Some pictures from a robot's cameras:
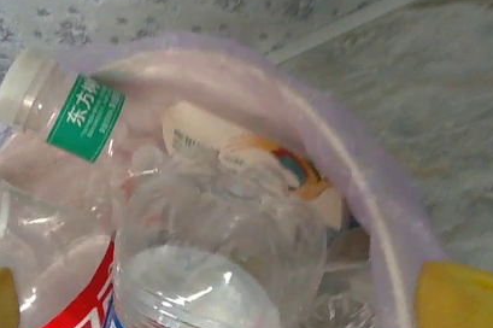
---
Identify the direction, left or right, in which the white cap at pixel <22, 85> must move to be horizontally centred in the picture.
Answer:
right
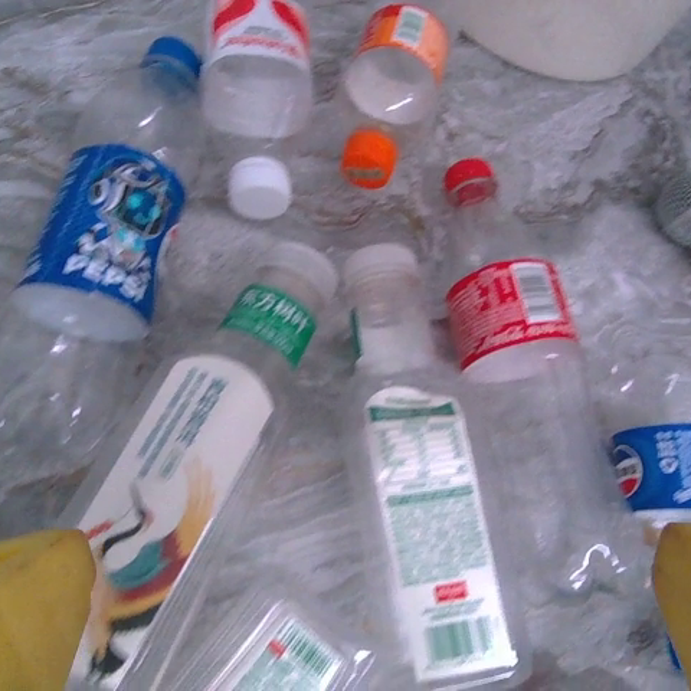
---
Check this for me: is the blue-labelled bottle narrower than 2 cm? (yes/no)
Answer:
no
